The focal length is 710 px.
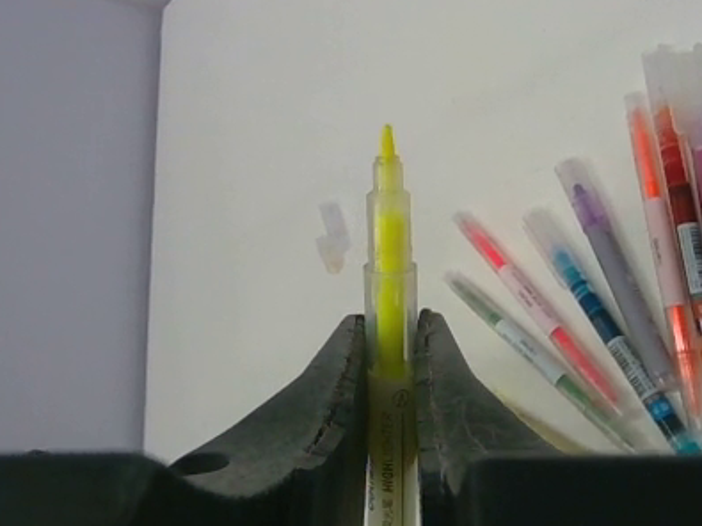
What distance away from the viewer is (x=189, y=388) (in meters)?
0.685

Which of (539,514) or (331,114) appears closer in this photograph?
(539,514)

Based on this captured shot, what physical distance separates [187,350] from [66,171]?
10.71 inches

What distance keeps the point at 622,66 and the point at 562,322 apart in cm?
12.6

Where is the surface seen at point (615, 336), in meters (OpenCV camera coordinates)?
(0.117, 0.033, 0.303)

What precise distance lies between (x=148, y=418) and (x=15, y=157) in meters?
0.315

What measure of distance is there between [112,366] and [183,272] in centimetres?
15.6

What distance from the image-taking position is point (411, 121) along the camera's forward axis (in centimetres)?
45.1

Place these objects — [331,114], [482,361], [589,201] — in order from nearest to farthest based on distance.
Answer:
1. [589,201]
2. [482,361]
3. [331,114]

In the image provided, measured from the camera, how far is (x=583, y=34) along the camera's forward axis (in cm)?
34.1

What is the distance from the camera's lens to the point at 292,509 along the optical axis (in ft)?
0.204

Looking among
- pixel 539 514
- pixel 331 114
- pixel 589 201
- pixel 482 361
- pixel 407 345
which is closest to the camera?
pixel 539 514

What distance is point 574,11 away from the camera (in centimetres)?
34.8

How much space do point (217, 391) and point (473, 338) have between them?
0.318m

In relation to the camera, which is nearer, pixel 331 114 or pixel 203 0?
pixel 331 114

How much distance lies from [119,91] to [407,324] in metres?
0.820

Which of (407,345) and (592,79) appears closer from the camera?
(407,345)

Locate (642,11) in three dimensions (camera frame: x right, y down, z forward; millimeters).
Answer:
(137, -118, 314)

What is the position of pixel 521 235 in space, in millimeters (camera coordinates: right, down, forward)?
(90, -14, 362)

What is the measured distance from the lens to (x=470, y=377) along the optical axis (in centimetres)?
10.6

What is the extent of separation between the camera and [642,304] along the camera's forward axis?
295 millimetres

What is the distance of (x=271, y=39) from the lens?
635 mm

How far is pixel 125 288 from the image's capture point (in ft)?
2.710
